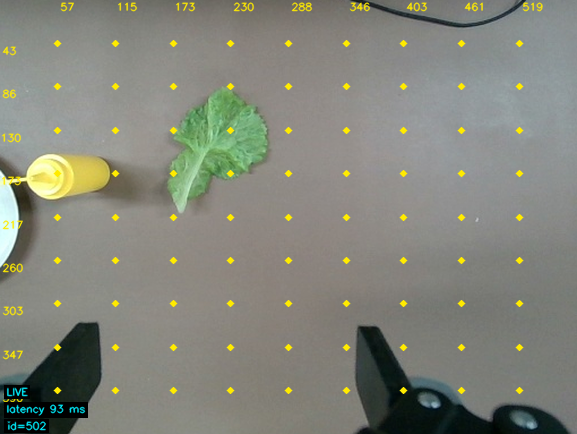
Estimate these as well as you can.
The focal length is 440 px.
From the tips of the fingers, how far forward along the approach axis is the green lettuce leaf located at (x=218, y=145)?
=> To be level with the green lettuce leaf located at (x=218, y=145), the gripper must still advance 43.0 cm.
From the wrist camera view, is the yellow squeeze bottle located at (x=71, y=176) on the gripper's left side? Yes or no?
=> yes
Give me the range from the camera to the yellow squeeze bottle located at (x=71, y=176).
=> Measured from the camera, the yellow squeeze bottle located at (x=71, y=176) is 46.7 cm away.
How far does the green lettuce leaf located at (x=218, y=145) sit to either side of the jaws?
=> Lining my fingers up with the green lettuce leaf located at (x=218, y=145) takes a sideways move of 4.1 cm left.
